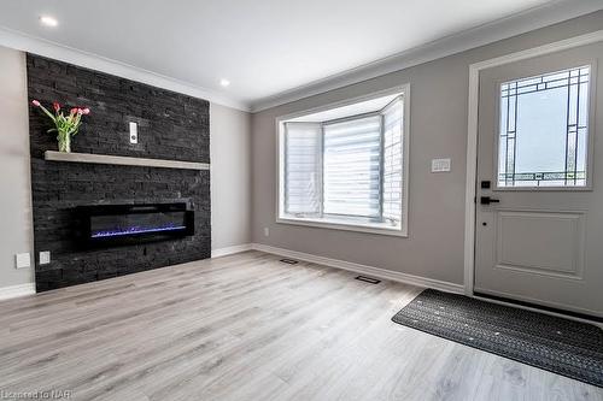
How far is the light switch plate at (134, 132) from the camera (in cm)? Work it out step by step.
Opposite edges: (133, 121), (133, 144)
Physical size: about 28.7 cm
Size in the image = 144 - 121 = 23 px
Focal length: about 270 px
Distance = focal length * physical size / size in the image = 270 * 28.7 / 23 = 336.9 cm
